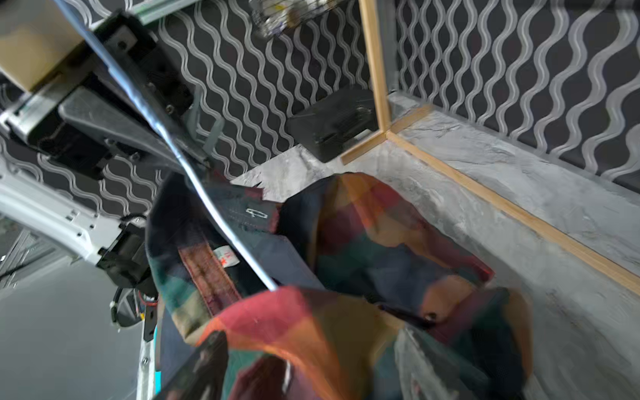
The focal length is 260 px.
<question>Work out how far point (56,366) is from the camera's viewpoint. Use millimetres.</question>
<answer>469 millimetres.</answer>
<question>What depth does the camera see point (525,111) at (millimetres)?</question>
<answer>523 millimetres.</answer>
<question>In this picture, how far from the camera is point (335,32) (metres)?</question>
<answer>0.706 metres.</answer>
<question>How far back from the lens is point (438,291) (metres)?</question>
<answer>0.223 metres.</answer>
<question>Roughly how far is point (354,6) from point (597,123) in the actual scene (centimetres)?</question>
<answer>58.0 centimetres.</answer>
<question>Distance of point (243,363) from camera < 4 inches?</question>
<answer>No.</answer>
